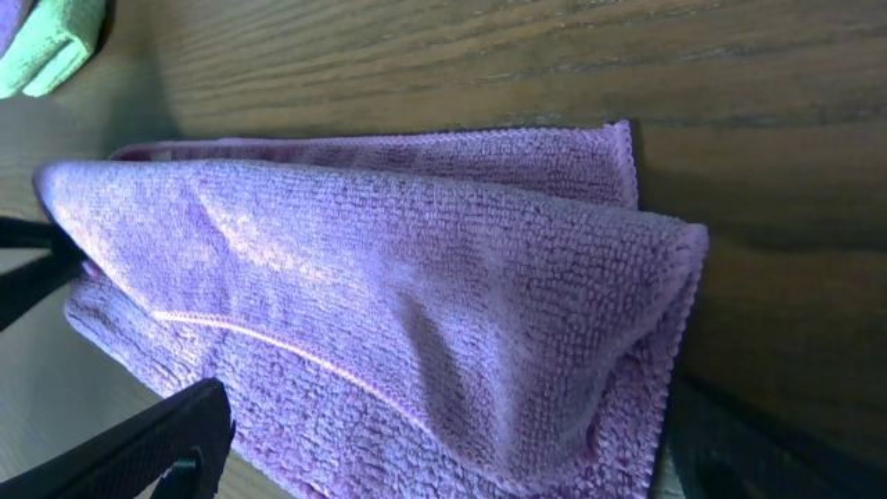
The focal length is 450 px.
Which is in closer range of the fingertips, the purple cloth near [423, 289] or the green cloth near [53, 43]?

the purple cloth

